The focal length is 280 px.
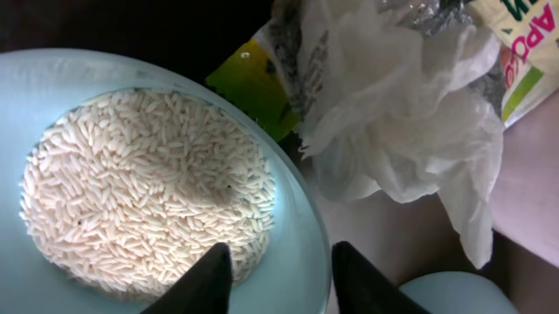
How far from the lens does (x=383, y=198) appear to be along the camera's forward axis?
0.407 feet

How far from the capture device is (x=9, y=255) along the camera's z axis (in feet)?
0.324

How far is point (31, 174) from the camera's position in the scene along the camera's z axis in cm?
9.6

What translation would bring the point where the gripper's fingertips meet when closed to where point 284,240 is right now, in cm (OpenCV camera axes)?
(0.2, 0.0, 1.9)

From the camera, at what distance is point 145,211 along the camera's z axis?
0.341ft

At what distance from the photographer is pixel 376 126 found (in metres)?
0.073

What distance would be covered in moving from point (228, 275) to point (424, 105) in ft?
0.262

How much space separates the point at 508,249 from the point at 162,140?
162mm

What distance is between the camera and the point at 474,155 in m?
0.077

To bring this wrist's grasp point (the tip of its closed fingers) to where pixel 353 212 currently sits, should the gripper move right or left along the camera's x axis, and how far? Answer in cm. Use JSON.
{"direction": "right", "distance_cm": 3.3}

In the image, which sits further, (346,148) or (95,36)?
(95,36)

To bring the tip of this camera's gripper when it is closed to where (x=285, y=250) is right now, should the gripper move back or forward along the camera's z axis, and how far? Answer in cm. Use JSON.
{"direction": "forward", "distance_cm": 1.8}

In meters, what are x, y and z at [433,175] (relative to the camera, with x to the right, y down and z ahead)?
(0.043, 0.005, 0.080)

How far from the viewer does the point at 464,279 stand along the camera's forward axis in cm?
13.2

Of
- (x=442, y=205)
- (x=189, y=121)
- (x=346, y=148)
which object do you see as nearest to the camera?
(x=346, y=148)

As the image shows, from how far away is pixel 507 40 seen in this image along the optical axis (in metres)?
0.091

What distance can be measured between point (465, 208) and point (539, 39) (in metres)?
0.063

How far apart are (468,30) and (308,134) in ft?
0.175

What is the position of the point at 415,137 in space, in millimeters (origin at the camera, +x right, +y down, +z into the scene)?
(35, -5, 73)

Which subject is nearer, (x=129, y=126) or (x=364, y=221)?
(x=129, y=126)

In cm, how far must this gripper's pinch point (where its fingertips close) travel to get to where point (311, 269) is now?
1.4

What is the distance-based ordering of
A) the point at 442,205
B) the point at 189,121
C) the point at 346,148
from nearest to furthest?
the point at 346,148, the point at 189,121, the point at 442,205

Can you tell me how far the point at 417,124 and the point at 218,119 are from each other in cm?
6.3

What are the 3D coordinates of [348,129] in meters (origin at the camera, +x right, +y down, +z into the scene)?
(0.015, -0.006, 0.064)

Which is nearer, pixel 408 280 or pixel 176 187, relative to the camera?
pixel 176 187

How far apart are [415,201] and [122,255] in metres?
0.123

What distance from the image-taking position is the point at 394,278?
13.9 centimetres
